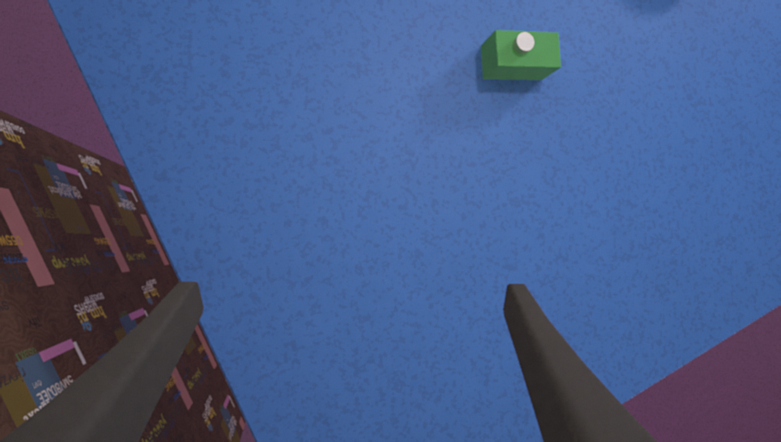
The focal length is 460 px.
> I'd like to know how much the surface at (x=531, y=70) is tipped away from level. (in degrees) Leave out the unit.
88
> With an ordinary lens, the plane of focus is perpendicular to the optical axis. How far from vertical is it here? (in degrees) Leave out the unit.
78
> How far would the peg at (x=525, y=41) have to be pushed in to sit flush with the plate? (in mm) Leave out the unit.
8
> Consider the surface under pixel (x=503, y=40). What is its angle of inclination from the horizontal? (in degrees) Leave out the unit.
0
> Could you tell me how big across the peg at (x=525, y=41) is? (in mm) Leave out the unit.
17
